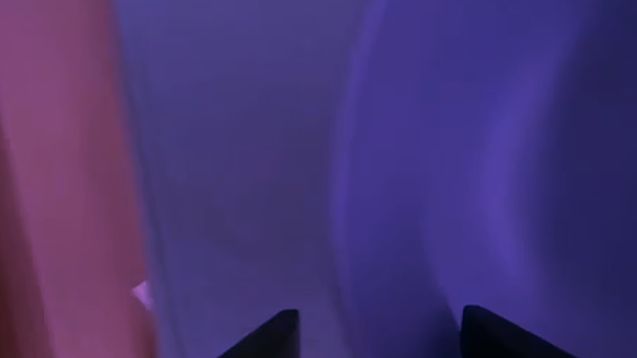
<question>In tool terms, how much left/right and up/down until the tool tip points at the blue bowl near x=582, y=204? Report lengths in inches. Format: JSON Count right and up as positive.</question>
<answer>{"right_in": 2.2, "up_in": 0.9}</answer>
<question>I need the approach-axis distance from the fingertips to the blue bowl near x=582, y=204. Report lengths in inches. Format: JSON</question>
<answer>{"estimate_in": 0.9}</answer>
